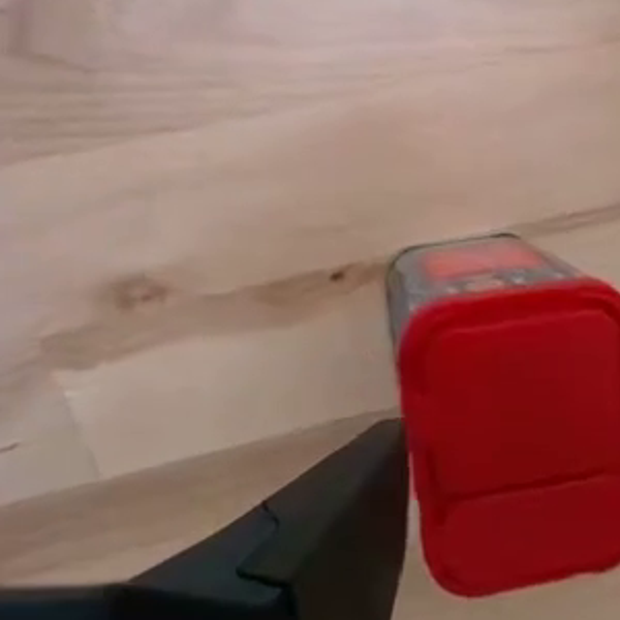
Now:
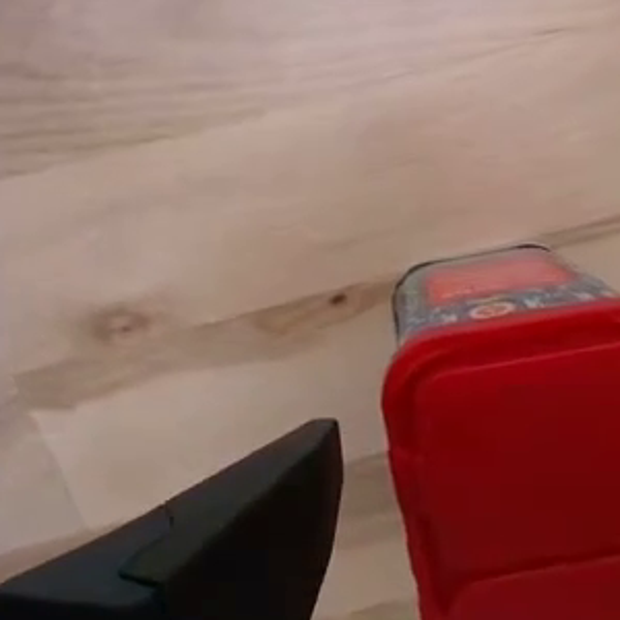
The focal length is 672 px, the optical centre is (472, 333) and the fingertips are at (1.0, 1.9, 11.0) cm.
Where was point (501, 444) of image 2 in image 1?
[492, 390]
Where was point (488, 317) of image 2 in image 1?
[483, 290]
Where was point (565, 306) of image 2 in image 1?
[544, 283]
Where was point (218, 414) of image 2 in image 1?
[226, 375]
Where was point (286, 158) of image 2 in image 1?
[295, 150]
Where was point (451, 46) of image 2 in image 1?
[444, 60]
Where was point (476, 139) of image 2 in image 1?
[460, 141]
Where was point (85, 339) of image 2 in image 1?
[107, 307]
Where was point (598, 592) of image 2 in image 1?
[561, 510]
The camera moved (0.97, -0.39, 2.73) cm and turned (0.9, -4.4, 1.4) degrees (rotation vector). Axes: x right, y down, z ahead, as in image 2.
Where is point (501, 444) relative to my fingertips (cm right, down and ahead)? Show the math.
In image 1: (492, 390)
Lens distortion: small
Without the rotation = (492, 390) rotated by (-0.9, 4.4, -1.4) degrees = (545, 400)
Shift in x = 545 - 501 = 44 px
Pixels from centre = 545 - 472 = 73 px
Depth = (focal length * move right - pixels from centre * move ahead) / shift = (672 * 0.97 - 73 * 2.73) / 44 = (651.84 - 199.29) / 44 = 452.55 / 44 = 10.3 cm
Right of the camera = (x - centre x) * depth / focal length = (501 - 472) * 10.3 / 672 = 0.4 cm
Down from the camera = (y - centre y) * depth / focal length = (444 - 333) * 10.3 / 672 = 1.7 cm
Offset = (right, down, depth) - fingertips = (0.4, 1.7, 10.3) - (1.0, 1.9, 11.0) = (-0.6, -0.2, -0.7) cm
If I closed now, would that point be between the fingertips? yes
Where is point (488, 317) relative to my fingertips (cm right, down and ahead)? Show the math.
In image 1: (483, 290)
Lens distortion: small
Without the rotation = (483, 290) rotated by (-0.9, 4.4, -1.4) degrees = (534, 300)
Shift in x = 534 - 488 = 46 px
Pixels from centre = 534 - 472 = 62 px
Depth = (focal length * move right - pixels from centre * move ahead) / shift = (672 * 0.97 - 62 * 2.73) / 46 = (651.84 - 169.26) / 46 = 482.58 / 46 = 10.5 cm
Right of the camera = (x - centre x) * depth / focal length = (488 - 472) * 10.5 / 672 = 0.2 cm
Down from the camera = (y - centre y) * depth / focal length = (317 - 333) * 10.5 / 672 = -0.2 cm
Offset = (right, down, depth) - fingertips = (0.2, -0.2, 10.5) - (1.0, 1.9, 11.0) = (-0.8, -2.1, -0.5) cm
If I closed now, would that point be between the fingertips? no
